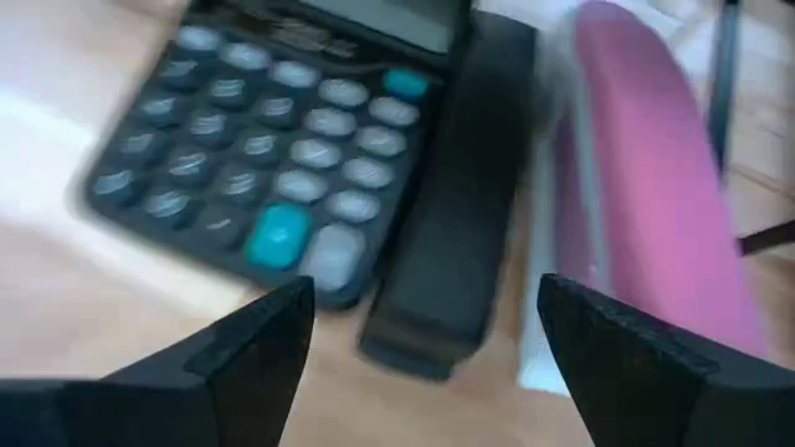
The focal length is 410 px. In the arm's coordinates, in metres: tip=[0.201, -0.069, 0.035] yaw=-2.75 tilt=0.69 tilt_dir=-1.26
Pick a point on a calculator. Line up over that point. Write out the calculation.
Calculator: pixel (286, 137)
Going straight down, the gripper lands at: (427, 299)
Gap right in the image ≈ -0.050 m
Gap up in the image ≈ 0.062 m
Image right, in the arm's axes = (cos(yaw), sin(yaw)) = (cos(-2.75), sin(-2.75)) = (-0.924, -0.382)
Image up, in the arm's axes = (-sin(yaw), cos(yaw)) = (0.382, -0.924)
Move = gap right × image right + gap up × image up = -0.050 × (-0.924, -0.382) + 0.062 × (0.382, -0.924) = (0.070, -0.038) m
New position = tip + move = (0.201, -0.069) + (0.070, -0.038) = (0.271, -0.107) m
Length of the move = √(0.070² + (-0.038)²) = 0.080 m
Lined up before moving (within 0.02 m)? 0.080 ≥ 0.02, so no
